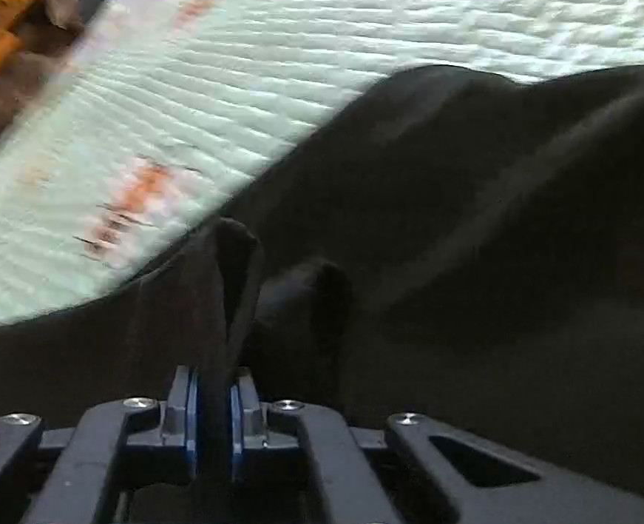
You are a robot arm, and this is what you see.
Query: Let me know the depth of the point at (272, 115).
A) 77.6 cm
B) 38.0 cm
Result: B
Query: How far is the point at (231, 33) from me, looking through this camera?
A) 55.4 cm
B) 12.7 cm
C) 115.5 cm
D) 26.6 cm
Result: A
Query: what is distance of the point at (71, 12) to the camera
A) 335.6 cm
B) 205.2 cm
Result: B
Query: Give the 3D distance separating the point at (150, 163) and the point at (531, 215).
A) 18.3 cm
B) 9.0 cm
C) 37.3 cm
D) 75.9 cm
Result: C
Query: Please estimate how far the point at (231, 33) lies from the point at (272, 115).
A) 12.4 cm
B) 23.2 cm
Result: B
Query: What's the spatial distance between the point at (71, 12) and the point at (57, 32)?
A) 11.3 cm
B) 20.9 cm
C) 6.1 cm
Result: A
